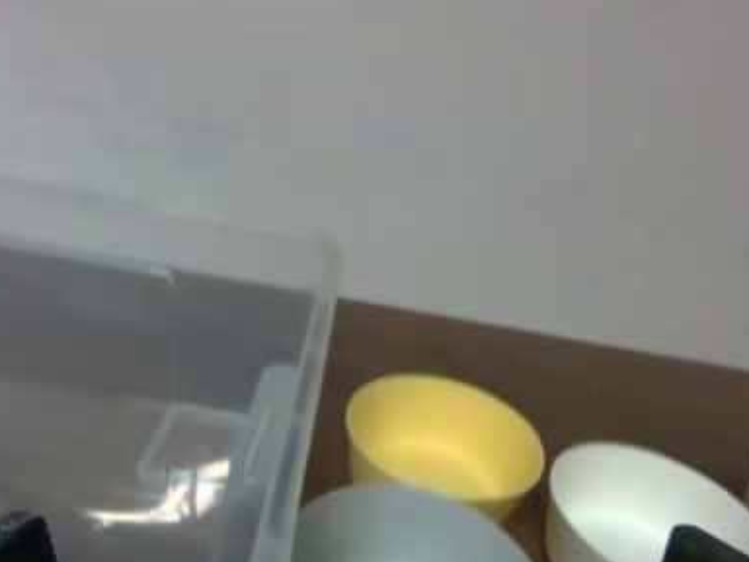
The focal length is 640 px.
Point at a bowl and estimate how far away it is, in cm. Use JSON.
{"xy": [441, 440], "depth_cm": 42.5}
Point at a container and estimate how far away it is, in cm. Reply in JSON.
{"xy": [22, 346], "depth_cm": 38.9}
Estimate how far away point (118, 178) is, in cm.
56.0
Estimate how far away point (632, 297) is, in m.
0.596
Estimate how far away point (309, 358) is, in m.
0.262
